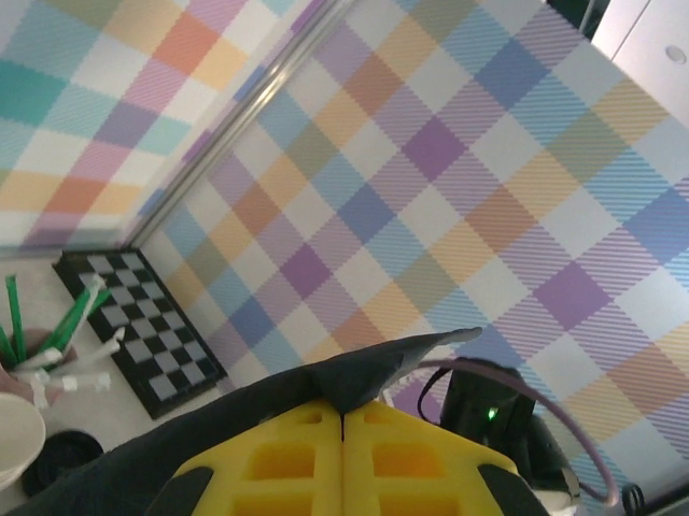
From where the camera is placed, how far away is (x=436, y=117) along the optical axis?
2.563ft

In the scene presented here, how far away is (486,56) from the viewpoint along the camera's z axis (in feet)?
2.444

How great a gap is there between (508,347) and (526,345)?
31 millimetres

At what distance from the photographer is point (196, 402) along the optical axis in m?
0.826

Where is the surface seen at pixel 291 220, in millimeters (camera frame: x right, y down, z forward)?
(-100, -81, 895)

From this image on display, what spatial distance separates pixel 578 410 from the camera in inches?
28.72

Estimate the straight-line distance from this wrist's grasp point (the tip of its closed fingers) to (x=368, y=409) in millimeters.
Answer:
13

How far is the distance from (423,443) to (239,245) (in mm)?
903

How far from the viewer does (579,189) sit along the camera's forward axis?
704 millimetres

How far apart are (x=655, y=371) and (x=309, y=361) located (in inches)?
24.31

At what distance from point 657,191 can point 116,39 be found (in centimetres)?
85.1

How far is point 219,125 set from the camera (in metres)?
0.900

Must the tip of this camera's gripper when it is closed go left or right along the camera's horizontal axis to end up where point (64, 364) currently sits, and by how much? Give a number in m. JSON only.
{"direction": "left", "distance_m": 0.375}

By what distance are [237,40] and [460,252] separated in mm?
552

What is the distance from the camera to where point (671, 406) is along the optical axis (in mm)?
682

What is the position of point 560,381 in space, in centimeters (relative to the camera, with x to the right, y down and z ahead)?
(38.9, 21.4, 73.6)

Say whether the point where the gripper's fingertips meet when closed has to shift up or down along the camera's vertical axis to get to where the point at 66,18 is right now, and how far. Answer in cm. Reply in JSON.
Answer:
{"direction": "up", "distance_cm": 34.0}

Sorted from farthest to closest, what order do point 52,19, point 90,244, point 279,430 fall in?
point 90,244
point 52,19
point 279,430

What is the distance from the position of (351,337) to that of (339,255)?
0.168 m

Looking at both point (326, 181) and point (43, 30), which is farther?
point (326, 181)

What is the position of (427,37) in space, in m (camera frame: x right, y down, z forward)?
(0.165, -0.412, 0.776)

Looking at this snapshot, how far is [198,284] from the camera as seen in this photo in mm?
982

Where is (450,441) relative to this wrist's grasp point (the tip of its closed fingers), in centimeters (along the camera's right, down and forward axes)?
(1.8, -0.5, -2.3)

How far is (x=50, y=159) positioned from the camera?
68.2 centimetres

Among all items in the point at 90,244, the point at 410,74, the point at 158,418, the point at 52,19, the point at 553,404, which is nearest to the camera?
the point at 553,404

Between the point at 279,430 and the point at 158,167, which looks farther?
the point at 158,167

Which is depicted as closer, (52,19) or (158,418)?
(52,19)
